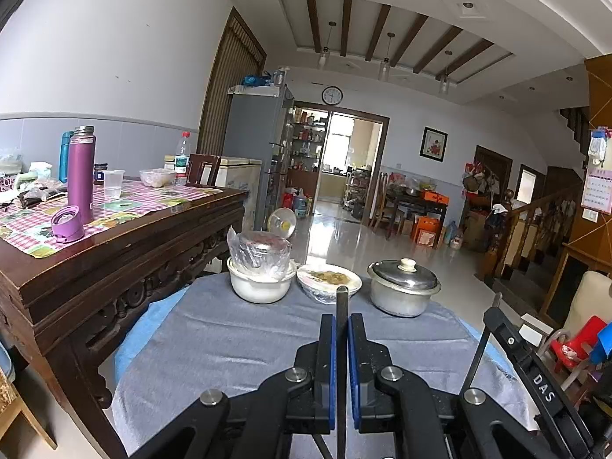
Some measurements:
**Question:** Not the length, the width: how wide is the metal pot at pixel <402, 290>, in millimetres? Return JSON.
**Answer:** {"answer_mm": 202}

**Question:** distance from camera to the metal pot at pixel <402, 290>, in millimetres? Return JSON.
**Answer:** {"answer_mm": 682}

